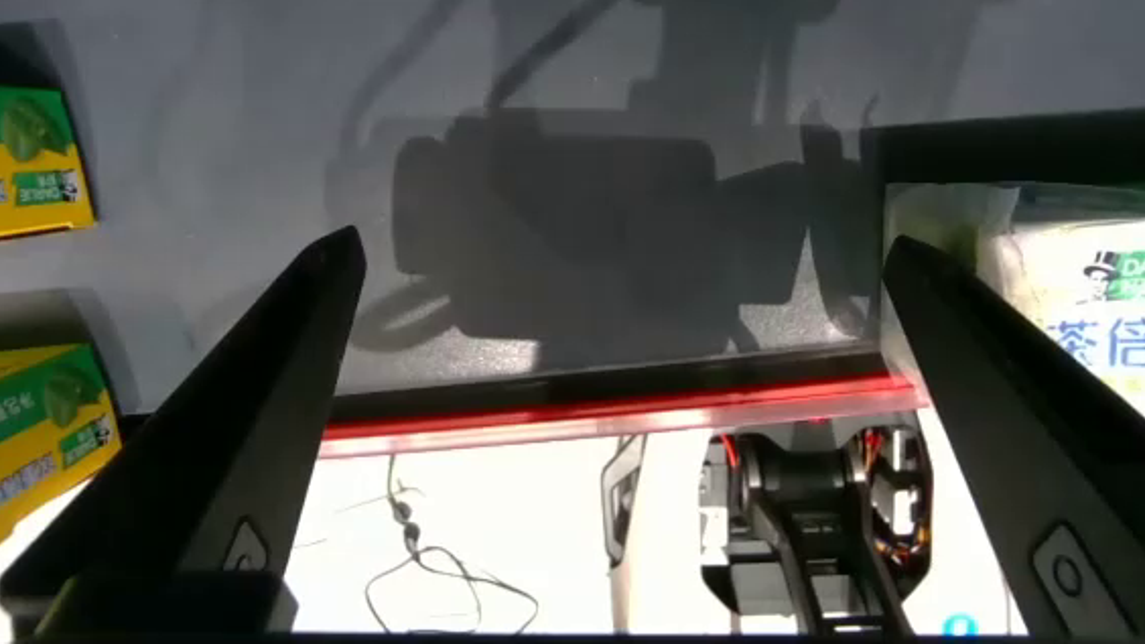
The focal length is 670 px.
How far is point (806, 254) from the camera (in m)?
0.16
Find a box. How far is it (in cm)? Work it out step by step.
Location: (9, 187)
Endpoints: (13, 88), (13, 236)
Span in the image = 236 - 88 = 148 px
Physical span ≈ 3.3 cm
Distance = focal length * physical span / span in the image = 670 * 3.3 / 148 = 14.9 cm
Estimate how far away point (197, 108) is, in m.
0.16
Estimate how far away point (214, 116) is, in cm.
16.0
